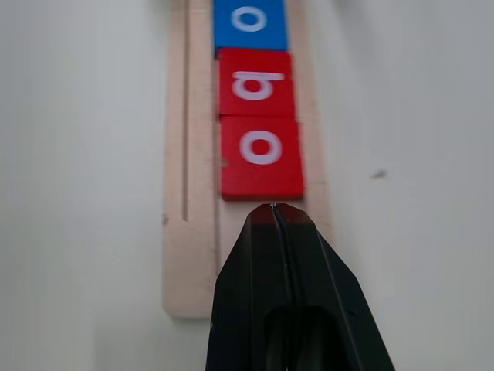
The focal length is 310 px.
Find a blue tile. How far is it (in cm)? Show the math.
Position in the image: (245, 23)
Opposite edges: (214, 25), (285, 25)
Span in pixels = 285 - 214 = 71 px
Actual span ≈ 2.8 cm
Depth = focal length · actual span / span in pixels = 310 · 2.8 / 71 = 12.2 cm
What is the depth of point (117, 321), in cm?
9.6
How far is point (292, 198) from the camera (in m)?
0.10
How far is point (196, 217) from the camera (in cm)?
10.1
